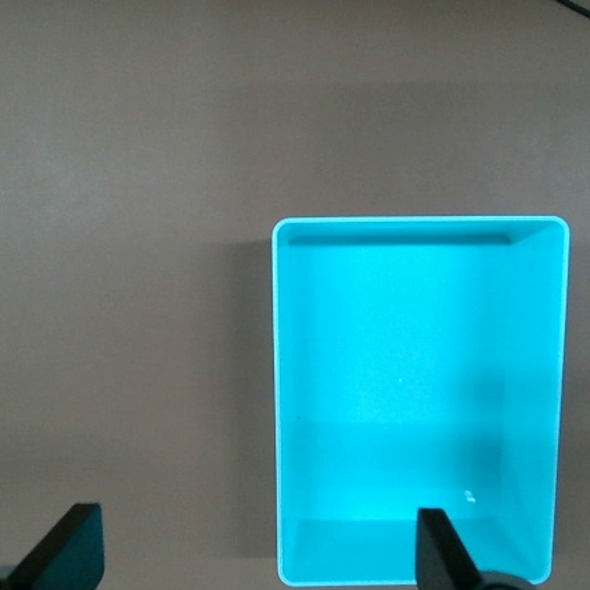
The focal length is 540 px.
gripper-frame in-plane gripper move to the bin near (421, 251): 5.3 in right, then 3.5 in up.
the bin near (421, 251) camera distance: 21.0 in.
